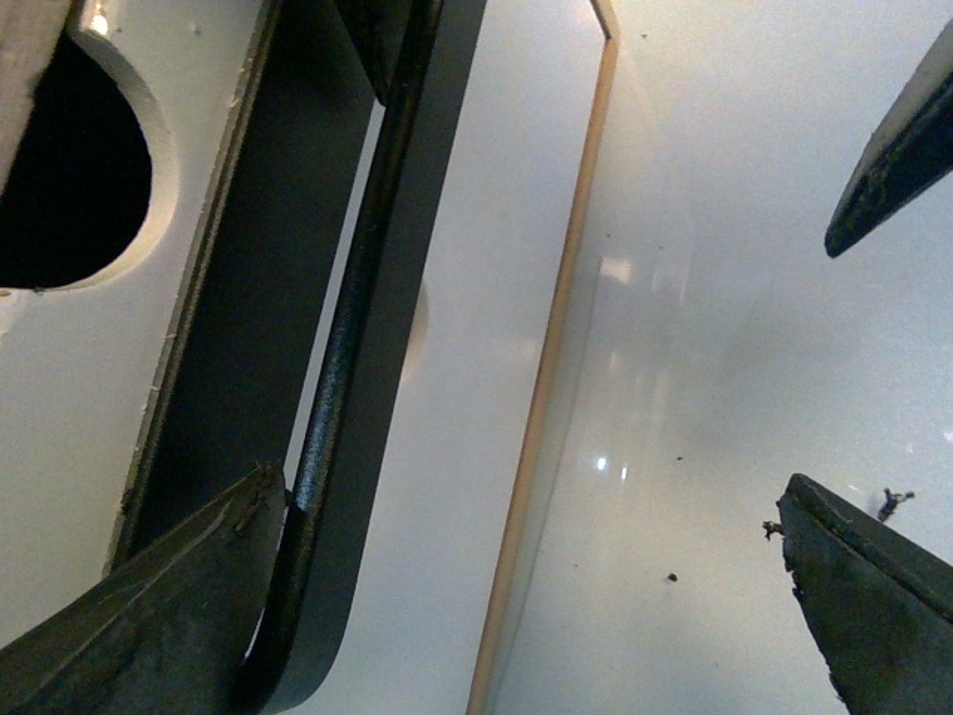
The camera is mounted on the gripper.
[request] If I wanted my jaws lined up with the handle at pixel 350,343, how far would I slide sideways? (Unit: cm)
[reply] left 2.8
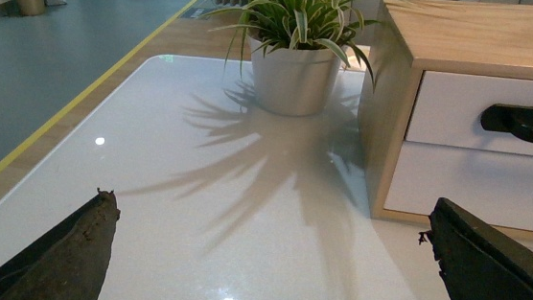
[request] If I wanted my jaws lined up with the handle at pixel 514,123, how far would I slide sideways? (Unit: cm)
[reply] right 24.2
